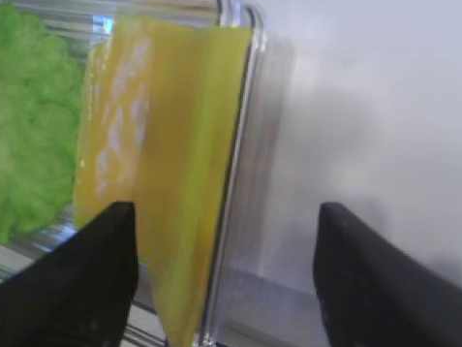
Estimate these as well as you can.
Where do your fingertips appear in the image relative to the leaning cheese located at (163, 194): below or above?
below

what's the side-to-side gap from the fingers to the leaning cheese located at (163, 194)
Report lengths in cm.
left by 2.2 cm

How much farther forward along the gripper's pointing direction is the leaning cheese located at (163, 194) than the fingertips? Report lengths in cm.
approximately 4.7 cm

